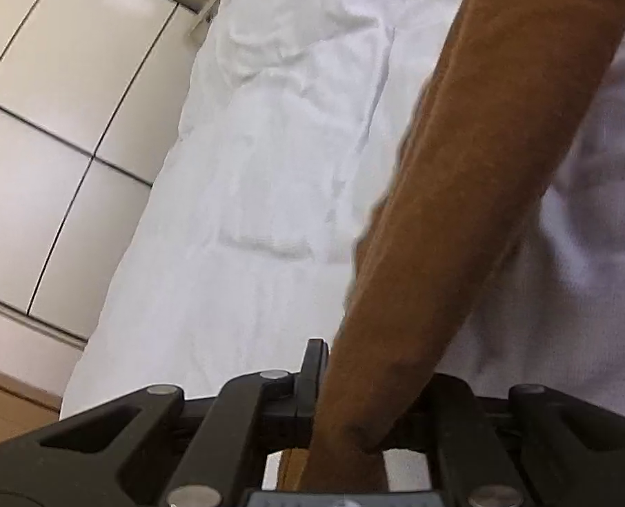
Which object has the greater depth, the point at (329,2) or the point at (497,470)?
point at (329,2)
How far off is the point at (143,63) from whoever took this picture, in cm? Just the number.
222.3
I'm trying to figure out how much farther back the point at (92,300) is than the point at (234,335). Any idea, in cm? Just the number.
163.1
